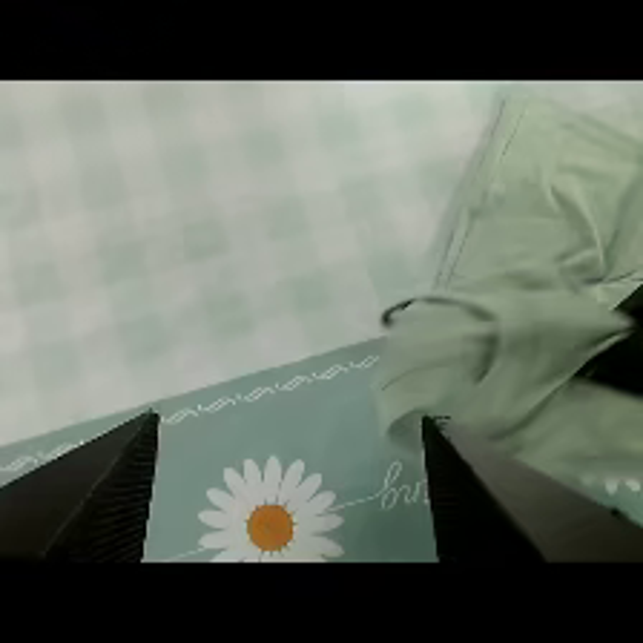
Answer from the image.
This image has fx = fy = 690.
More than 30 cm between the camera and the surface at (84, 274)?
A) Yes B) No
A

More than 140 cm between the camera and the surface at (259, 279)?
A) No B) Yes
A

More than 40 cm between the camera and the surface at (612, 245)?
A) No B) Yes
B

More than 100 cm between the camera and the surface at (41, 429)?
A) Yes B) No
B

